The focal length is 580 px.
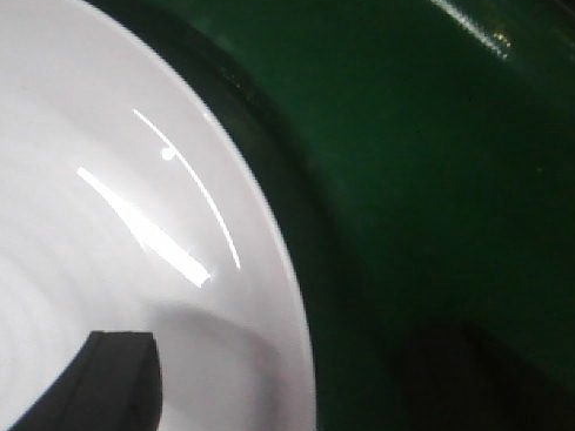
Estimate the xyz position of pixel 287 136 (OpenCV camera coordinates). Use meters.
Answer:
(0.000, -0.016, 0.121)

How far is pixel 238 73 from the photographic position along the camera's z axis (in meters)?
0.121

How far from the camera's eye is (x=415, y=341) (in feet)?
0.370

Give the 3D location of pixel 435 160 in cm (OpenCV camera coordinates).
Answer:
(2.9, -1.1, 11.5)

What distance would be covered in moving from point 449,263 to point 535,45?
4.4cm

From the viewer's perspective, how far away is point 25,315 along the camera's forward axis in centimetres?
13.5

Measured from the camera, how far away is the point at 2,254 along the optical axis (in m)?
0.134

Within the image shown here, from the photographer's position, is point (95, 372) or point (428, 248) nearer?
point (95, 372)

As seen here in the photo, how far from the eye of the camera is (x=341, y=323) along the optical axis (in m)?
0.123

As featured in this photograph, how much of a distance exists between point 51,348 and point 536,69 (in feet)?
0.391

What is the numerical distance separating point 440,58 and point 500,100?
0.55 inches

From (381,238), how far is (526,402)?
0.139 feet

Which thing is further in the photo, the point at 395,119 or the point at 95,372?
the point at 395,119

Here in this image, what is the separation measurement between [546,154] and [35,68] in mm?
104

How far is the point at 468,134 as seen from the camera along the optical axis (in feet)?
0.373

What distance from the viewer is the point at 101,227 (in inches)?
5.05

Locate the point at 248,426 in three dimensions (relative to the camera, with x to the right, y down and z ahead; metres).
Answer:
(-0.008, 0.045, 0.124)

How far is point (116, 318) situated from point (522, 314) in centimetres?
8.5

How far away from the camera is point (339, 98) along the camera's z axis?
0.387ft

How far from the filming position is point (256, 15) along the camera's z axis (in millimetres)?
120

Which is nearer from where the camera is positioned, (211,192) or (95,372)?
(95,372)
